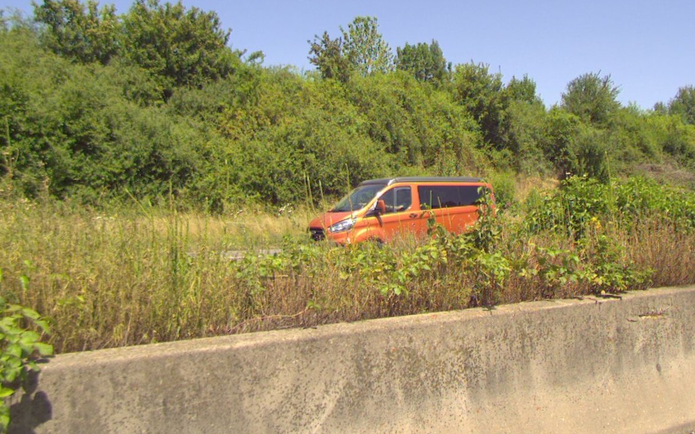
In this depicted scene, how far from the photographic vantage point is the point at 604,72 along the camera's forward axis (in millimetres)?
43516

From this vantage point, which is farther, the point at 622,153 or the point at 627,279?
the point at 622,153

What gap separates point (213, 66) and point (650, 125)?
33.8 m

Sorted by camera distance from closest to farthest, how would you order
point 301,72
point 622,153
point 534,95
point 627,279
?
point 627,279 → point 301,72 → point 622,153 → point 534,95

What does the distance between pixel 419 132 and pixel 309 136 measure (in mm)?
9008

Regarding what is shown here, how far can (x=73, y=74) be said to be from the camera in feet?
78.6

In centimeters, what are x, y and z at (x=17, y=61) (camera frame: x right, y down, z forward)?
(-1321, -598, 2387)

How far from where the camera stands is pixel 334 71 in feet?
99.2

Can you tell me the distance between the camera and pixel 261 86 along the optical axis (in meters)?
28.9

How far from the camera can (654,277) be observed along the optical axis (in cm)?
414

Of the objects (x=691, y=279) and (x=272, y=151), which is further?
(x=272, y=151)

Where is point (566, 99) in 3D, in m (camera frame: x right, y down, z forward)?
(15.80, -8.19, 41.96)

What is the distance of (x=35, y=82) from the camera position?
72.3ft

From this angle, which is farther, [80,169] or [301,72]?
[301,72]

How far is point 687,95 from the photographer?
53117mm

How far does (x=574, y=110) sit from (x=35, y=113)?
30.8 m

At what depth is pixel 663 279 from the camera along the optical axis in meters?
4.08

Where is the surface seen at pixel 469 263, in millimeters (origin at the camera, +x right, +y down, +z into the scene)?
(744, 266, 3597)

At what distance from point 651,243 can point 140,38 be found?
89.8 feet

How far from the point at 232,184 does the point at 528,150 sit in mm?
21409

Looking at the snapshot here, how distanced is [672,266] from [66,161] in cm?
2193

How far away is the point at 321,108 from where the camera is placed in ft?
93.3

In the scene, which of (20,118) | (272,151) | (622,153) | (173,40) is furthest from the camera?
(622,153)
